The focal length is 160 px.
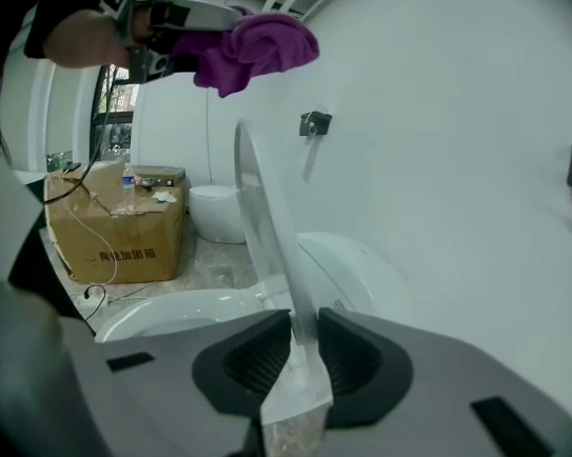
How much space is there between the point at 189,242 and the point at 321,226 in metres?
1.121

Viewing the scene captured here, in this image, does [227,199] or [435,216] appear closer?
[435,216]

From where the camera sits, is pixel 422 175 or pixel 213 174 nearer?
pixel 422 175

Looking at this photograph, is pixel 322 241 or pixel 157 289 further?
pixel 157 289

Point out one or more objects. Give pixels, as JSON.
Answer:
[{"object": "box", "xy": [117, 239]}, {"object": "toilet lid", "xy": [272, 226]}]

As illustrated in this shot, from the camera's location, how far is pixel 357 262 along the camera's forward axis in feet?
0.955

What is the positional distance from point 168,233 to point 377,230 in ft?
3.415

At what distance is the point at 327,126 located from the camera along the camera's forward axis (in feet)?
2.538

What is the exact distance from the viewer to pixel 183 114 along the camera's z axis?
1309mm

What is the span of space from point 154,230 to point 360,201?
1018 millimetres

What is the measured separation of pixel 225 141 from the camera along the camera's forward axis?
5.156ft

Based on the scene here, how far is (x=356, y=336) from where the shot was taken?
0.060 metres

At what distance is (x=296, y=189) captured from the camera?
1084 mm

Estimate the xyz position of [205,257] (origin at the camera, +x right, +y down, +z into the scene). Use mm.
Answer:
(-622, 221, 1159)

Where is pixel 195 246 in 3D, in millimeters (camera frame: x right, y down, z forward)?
(-758, 150, 1236)

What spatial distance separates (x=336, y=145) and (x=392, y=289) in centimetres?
71.4

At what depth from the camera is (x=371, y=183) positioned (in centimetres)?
54.5

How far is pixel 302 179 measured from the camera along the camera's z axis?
1009 mm
